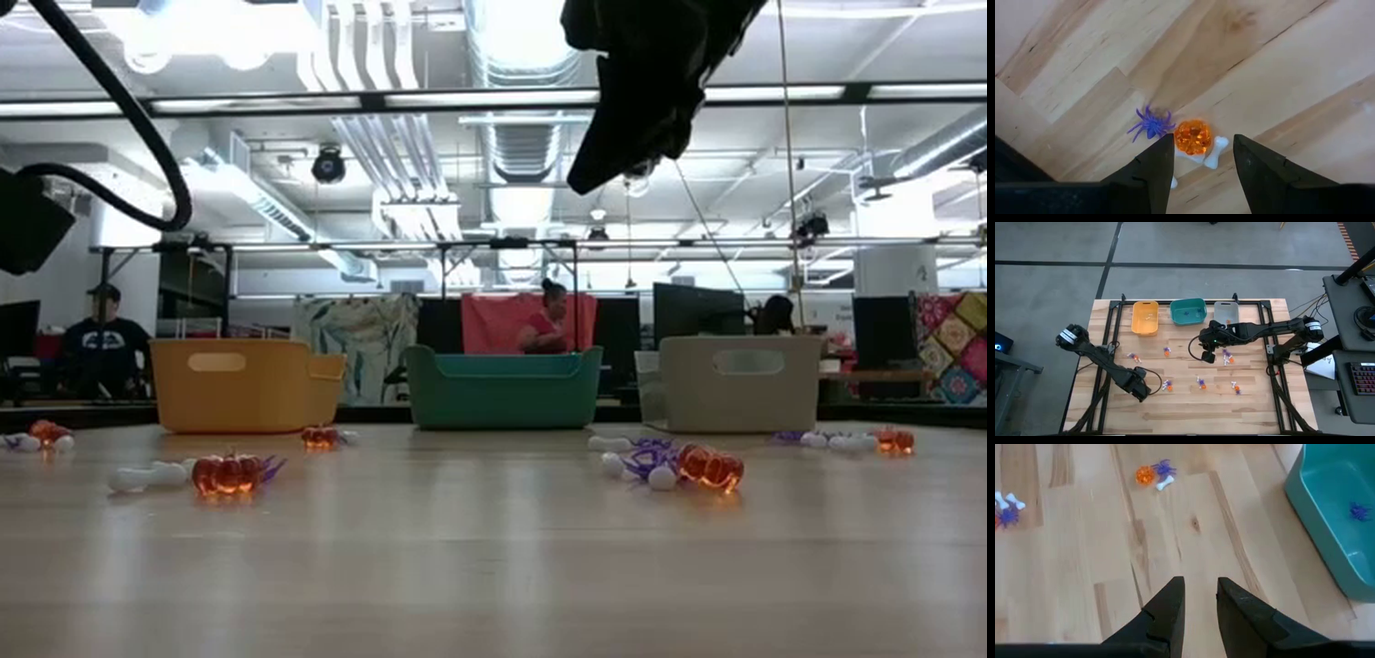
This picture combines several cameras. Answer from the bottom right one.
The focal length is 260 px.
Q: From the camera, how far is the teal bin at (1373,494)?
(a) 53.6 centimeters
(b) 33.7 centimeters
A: b
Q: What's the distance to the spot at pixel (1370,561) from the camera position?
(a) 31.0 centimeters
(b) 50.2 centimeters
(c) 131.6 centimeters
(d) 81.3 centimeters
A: a
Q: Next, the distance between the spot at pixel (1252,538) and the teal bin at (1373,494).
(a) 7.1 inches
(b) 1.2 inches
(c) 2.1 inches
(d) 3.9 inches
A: a
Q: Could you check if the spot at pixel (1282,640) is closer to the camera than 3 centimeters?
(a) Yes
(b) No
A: b
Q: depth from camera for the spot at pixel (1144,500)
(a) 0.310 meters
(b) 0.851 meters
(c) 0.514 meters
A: a
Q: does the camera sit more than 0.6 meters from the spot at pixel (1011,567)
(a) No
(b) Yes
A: a
